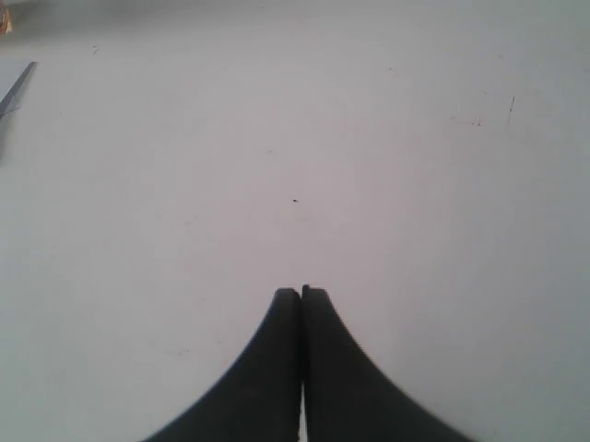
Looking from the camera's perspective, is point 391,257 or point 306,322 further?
point 391,257

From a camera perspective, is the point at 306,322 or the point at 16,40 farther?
the point at 16,40

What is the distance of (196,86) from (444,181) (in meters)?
0.235

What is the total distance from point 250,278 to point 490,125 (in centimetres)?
22.0

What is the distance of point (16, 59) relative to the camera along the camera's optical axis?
464mm

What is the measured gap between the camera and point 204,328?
10.01 inches

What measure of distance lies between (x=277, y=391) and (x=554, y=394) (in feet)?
0.671

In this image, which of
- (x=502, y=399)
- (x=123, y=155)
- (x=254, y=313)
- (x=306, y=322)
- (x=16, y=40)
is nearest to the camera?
(x=306, y=322)

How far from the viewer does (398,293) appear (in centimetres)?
25.8

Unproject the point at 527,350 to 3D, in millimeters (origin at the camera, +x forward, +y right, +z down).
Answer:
(232, 118, 76)

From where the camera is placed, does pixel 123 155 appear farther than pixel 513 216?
Yes

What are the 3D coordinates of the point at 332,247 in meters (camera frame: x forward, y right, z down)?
(0.287, 0.025, 0.030)

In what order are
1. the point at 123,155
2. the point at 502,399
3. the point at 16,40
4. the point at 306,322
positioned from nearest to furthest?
the point at 306,322, the point at 502,399, the point at 123,155, the point at 16,40

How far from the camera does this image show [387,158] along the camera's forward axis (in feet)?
1.103

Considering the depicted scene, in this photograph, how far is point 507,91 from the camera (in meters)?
0.376

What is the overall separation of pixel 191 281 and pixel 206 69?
232 millimetres

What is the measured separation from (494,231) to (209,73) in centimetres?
28.4

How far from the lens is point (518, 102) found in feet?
1.198

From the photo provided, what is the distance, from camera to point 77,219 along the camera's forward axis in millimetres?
320

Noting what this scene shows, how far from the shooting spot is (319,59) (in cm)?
42.5

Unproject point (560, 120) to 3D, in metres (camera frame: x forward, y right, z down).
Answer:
(0.349, 0.204, -0.061)

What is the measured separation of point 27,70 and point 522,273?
1.534ft

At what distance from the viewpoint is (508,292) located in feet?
0.833
